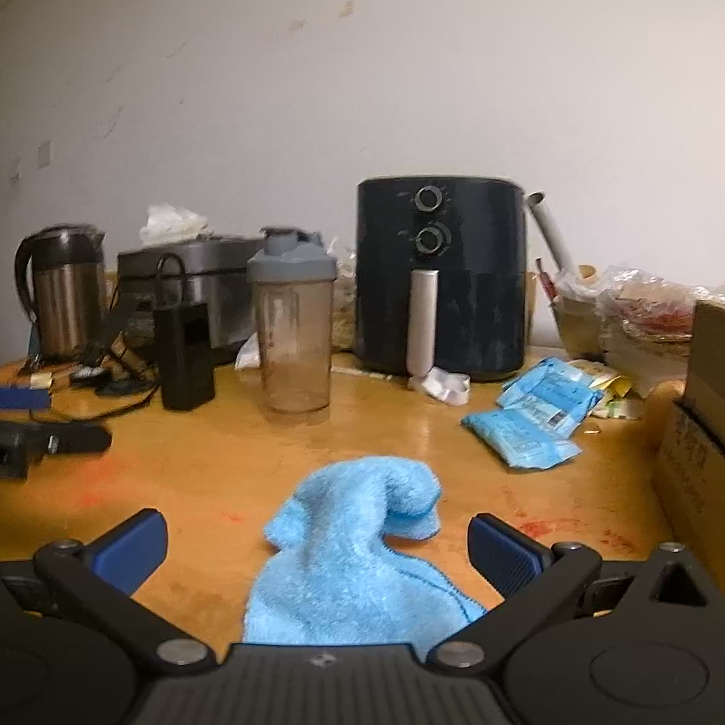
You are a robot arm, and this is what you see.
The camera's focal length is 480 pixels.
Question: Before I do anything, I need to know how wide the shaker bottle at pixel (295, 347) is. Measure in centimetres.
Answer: 8.0 cm.

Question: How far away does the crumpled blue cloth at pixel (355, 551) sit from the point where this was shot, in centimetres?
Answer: 19.5 cm.

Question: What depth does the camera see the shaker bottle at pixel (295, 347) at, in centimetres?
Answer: 47.4 cm.

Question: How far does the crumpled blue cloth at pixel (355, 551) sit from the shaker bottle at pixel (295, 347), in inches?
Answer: 12.0 in.

